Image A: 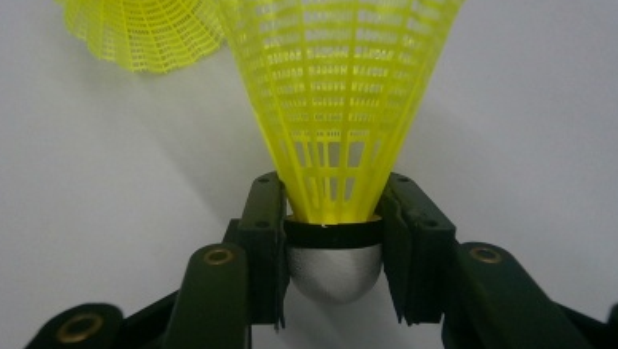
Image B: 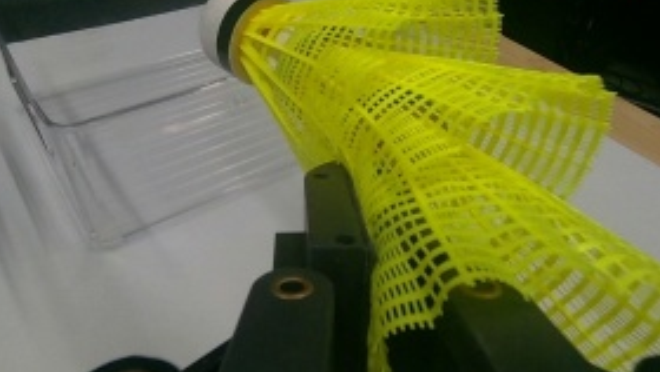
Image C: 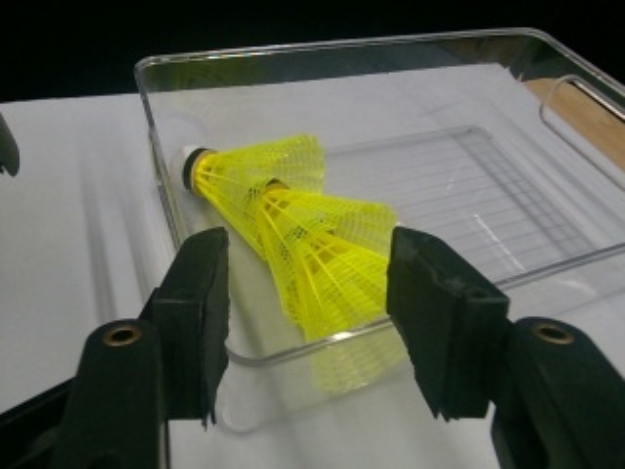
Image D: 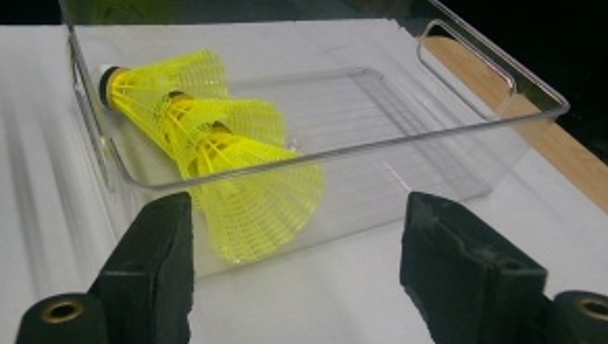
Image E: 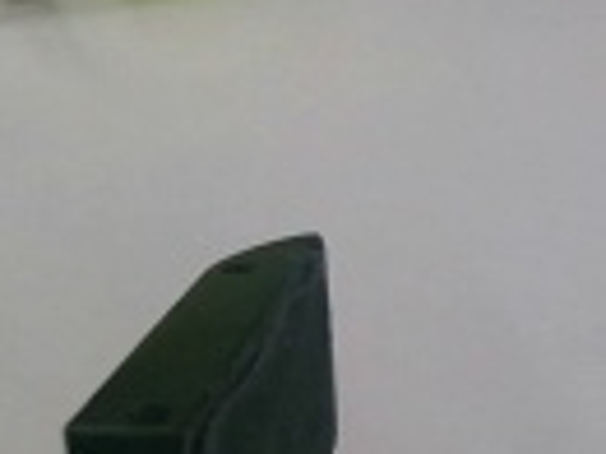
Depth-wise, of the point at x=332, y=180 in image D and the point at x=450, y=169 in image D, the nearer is the point at x=332, y=180 in image D.
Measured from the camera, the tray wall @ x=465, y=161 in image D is 10.3 inches away.
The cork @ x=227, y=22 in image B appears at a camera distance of 5.1 inches.
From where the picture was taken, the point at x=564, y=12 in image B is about 55.1 inches away.
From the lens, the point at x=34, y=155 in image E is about 10.6 inches away.
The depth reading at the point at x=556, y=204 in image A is 5.3 inches.
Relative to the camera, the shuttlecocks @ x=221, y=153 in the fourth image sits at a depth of 8.5 inches.
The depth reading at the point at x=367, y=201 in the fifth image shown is 10.9 inches.
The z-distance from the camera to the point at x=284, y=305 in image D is 8.7 inches.
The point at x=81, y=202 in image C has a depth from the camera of 8.9 inches.
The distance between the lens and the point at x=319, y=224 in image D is 9.2 inches.
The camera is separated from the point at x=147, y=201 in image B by 10.9 inches.
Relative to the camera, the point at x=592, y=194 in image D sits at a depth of 14.8 inches.
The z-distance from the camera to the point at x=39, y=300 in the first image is 4.4 inches.
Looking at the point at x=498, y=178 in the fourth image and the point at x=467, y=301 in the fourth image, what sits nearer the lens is the point at x=467, y=301 in the fourth image.
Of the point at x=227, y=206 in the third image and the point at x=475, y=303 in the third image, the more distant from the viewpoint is the point at x=227, y=206 in the third image.
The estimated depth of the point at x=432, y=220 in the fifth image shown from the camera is 10.9 inches.
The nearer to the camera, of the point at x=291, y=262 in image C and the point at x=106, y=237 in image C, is the point at x=291, y=262 in image C.
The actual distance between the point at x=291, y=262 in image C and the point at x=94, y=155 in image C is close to 6.2 inches.
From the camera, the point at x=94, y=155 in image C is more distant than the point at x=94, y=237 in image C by 1.4 inches.
